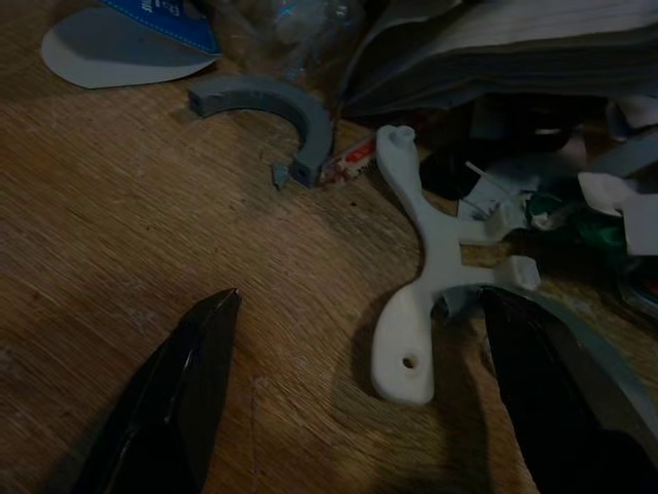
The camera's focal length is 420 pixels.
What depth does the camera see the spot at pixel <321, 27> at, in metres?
0.180 m
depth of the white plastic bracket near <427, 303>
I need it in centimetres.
11.9 cm
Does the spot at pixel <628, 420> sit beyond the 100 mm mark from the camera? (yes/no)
No
